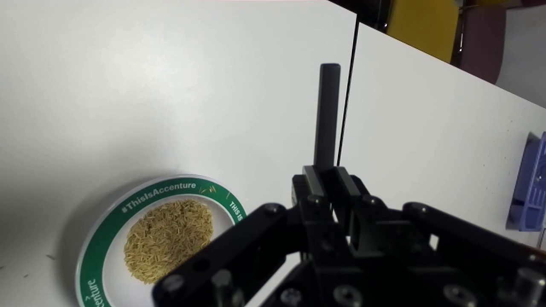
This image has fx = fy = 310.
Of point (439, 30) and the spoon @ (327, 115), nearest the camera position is the spoon @ (327, 115).
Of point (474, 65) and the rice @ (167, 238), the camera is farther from point (474, 65).
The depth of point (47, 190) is 27.1 cm.
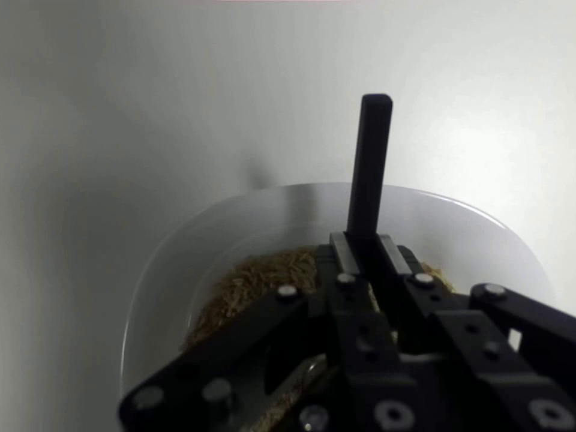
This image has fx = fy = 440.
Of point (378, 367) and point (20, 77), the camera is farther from point (20, 77).
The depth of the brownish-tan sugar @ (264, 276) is 23.4 cm.
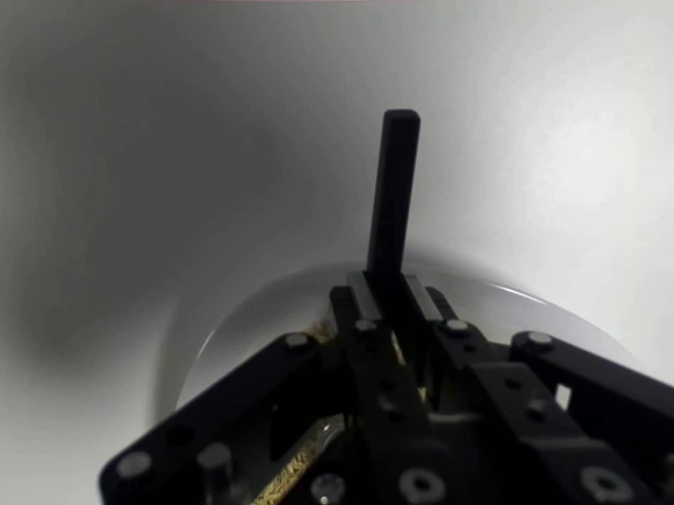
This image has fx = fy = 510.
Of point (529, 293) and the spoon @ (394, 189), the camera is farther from point (529, 293).
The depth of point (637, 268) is 24.9 cm.
